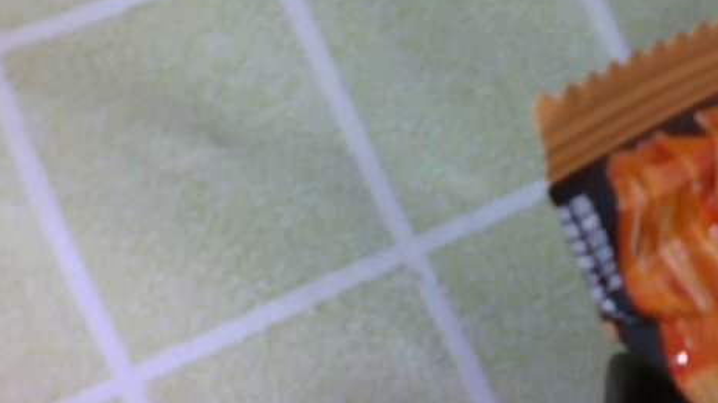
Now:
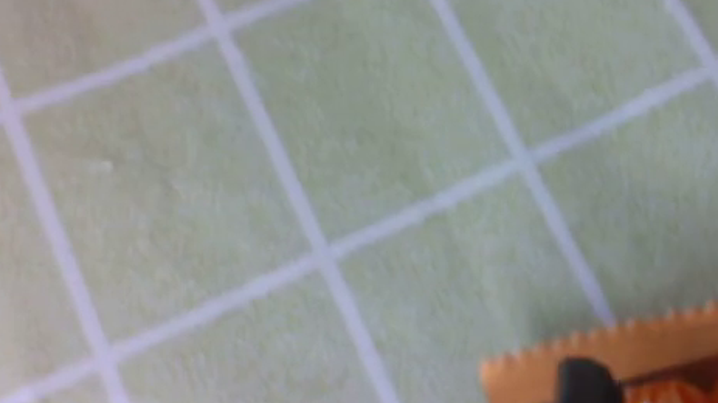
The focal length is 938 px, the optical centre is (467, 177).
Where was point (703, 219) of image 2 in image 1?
out of view
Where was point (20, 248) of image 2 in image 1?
out of view
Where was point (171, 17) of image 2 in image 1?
out of view
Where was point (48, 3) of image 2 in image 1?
out of view
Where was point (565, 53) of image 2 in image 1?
out of view
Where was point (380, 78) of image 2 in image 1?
out of view
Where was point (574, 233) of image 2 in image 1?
out of view
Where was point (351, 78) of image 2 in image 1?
out of view
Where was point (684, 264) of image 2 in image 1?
out of view
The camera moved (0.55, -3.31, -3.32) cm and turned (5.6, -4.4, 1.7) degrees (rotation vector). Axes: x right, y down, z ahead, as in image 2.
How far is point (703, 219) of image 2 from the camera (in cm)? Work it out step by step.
Same point in image 1: out of view, so can't triangulate
Estimated depth ~ 17.3 cm
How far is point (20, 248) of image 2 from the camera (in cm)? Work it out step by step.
Same point in image 1: out of view, so can't triangulate
Estimated depth ~ 16.7 cm
